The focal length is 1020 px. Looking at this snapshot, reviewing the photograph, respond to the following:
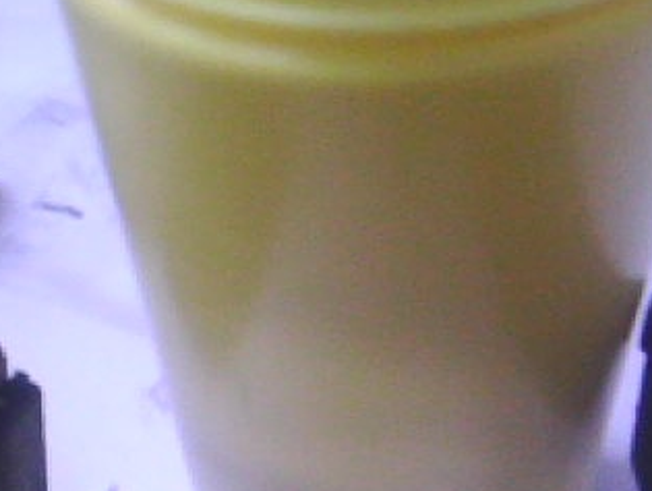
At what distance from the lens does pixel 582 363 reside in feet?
0.418

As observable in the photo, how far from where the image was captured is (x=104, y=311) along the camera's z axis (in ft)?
0.798

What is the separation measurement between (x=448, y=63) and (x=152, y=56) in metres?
0.027

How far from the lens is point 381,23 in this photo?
86mm

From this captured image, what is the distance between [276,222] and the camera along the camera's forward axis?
101mm

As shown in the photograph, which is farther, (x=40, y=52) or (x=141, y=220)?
(x=40, y=52)

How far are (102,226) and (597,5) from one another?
19.0cm

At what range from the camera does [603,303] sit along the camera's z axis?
12.2cm

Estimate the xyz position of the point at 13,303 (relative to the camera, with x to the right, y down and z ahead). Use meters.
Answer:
(-0.075, 0.014, 0.246)

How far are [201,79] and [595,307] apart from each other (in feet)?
0.184

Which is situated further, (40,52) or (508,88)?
(40,52)

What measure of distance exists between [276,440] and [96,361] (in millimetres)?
115

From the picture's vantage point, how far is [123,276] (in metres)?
0.251

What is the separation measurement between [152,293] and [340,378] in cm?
2.7

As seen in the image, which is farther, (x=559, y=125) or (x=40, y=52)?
(x=40, y=52)

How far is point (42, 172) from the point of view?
0.277m

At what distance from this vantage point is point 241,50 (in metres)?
0.089

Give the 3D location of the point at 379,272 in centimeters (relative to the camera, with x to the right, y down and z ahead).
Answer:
(0.5, 0.3, 10.4)

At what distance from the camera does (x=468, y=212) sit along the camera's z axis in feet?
0.328

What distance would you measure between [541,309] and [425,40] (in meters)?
0.040

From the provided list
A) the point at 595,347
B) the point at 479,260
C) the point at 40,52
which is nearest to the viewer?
the point at 479,260

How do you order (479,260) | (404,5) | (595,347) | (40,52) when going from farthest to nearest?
(40,52) > (595,347) > (479,260) > (404,5)

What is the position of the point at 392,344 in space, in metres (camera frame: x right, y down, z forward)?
(0.007, 0.011, 0.111)
